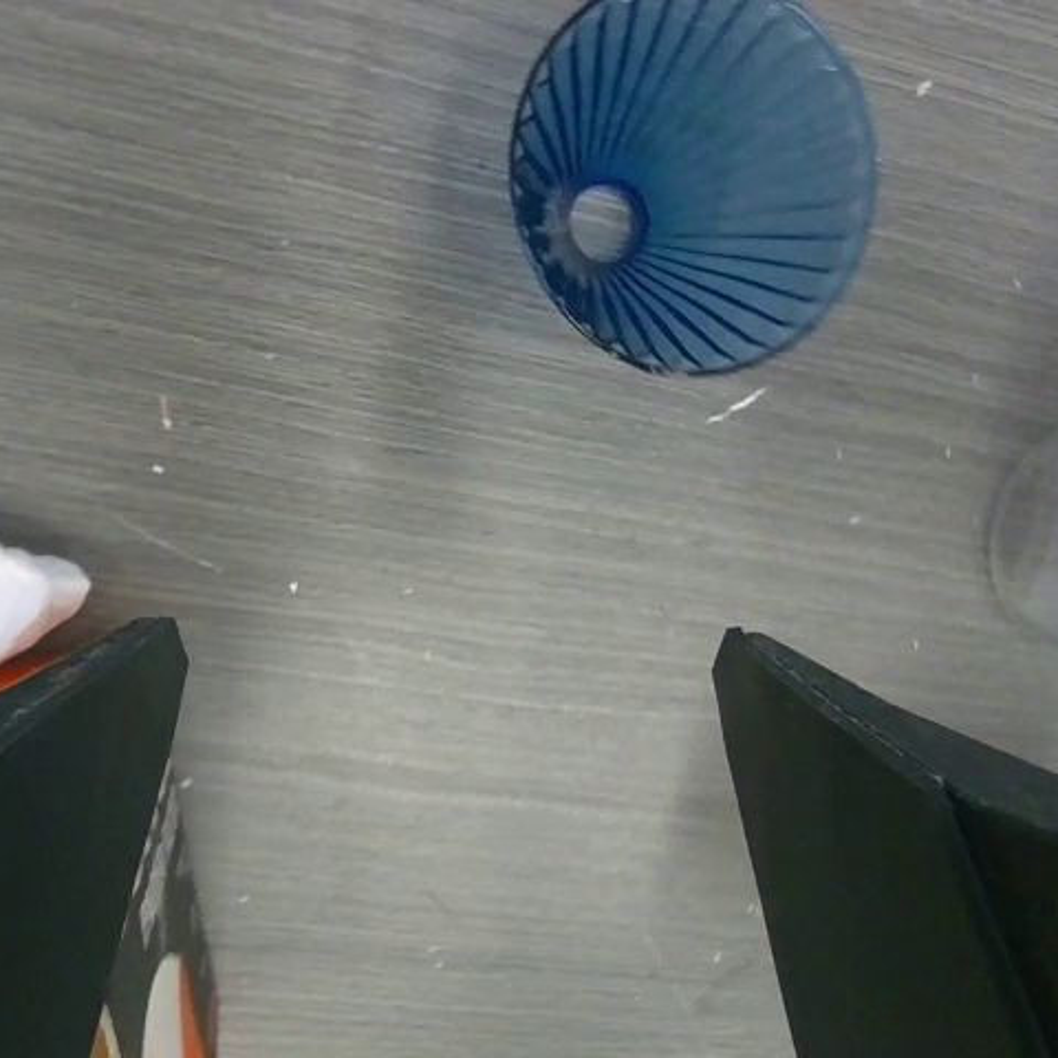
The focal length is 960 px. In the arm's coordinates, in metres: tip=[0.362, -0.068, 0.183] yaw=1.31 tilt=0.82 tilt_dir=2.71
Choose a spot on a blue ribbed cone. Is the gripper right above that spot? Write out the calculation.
Blue ribbed cone: pixel (695, 126)
Where the gripper would land: (360, 556)
Offset right in the image ≈ 0.083 m
Offset up in the image ≈ 0.116 m
Image right, in the arm's axes = (cos(yaw), sin(yaw)) = (cos(1.31), sin(1.31)) = (0.258, 0.966)
Image up, in the arm's axes = (-sin(yaw), cos(yaw)) = (-0.966, 0.258)
Move = offset right × image right + offset up × image up = 0.083 × (0.258, 0.966) + 0.116 × (-0.966, 0.258) = (-0.091, 0.110) m
New position = tip + move = (0.362, -0.068) + (-0.091, 0.110) = (0.271, 0.042) m
Length of the move = √((-0.091)² + 0.110²) = 0.143 m
Lined up (within 0.02 m)? 0.143 ≥ 0.02, so no
